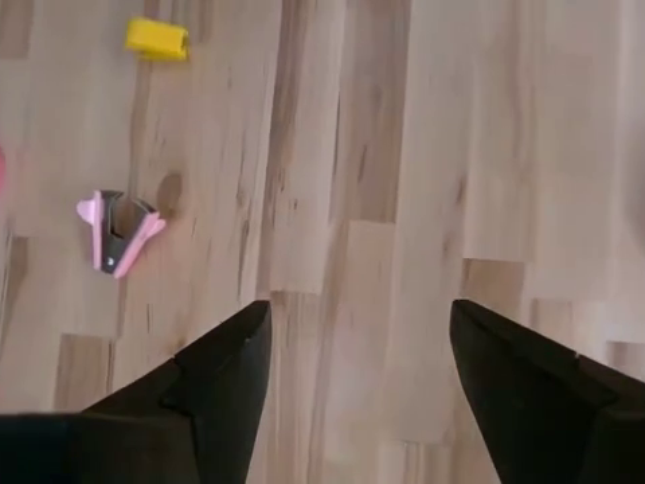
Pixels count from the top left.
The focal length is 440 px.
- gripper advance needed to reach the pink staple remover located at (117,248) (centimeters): 17
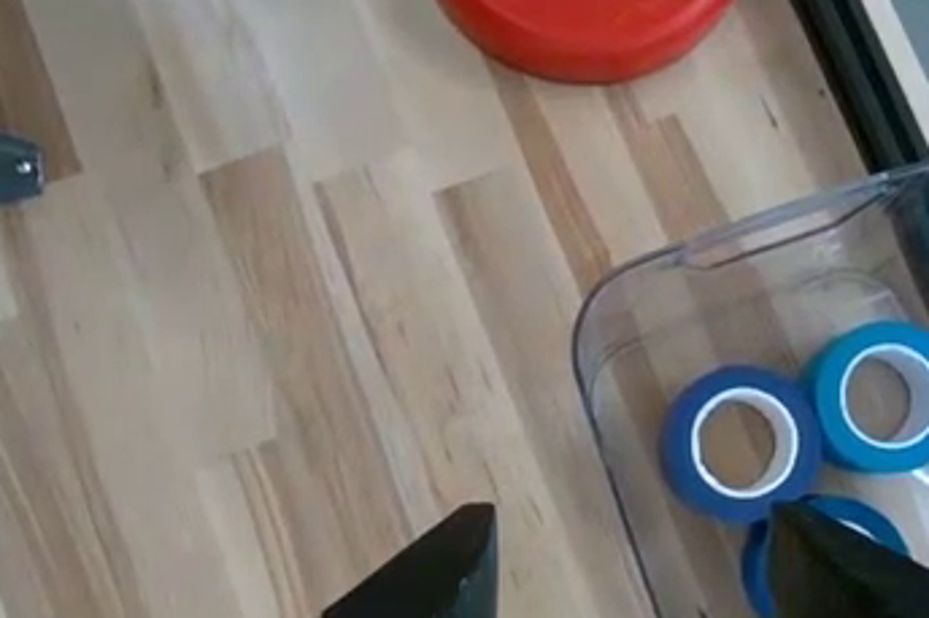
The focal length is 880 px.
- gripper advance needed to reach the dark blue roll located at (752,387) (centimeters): 23
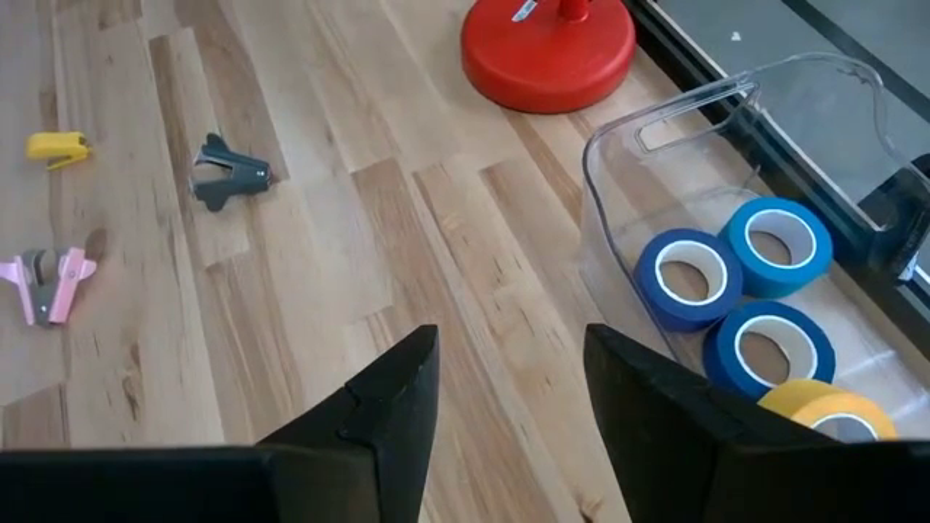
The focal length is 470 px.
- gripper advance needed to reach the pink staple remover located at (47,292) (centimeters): 20
